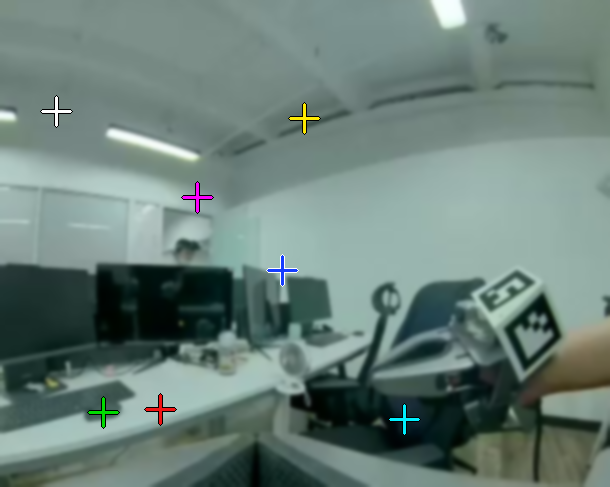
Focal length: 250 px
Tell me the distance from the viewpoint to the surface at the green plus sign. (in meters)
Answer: The surface at the green plus sign sits about 0.43 m away.
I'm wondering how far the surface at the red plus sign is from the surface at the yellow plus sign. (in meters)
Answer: Roughly 4.08 m.
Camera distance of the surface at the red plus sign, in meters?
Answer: It's roughly 0.53 m from the lens.
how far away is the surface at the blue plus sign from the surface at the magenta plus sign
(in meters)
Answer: That's roughly 1.91 m.
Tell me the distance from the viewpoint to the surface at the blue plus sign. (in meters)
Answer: I'd say 3.56 m.
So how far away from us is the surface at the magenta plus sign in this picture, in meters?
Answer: About 4.02 m from the camera.
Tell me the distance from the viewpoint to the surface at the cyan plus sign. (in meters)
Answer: Roughly 0.86 m.
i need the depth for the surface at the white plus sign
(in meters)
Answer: Roughly 2.33 m from the viewpoint.
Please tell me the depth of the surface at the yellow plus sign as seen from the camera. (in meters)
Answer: I'd estimate 3.84 m.
